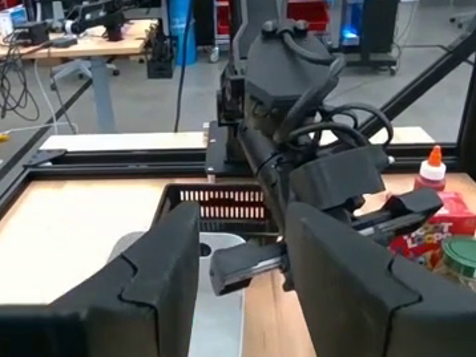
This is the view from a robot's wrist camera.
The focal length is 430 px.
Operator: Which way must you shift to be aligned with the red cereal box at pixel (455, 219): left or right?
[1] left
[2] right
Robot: [2]
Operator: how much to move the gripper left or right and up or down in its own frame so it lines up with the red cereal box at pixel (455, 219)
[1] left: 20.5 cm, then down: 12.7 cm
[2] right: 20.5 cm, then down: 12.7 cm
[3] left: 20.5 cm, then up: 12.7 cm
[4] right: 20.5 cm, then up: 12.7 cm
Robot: [2]
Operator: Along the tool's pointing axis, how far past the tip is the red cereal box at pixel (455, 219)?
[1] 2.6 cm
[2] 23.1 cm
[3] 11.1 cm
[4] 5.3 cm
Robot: [2]
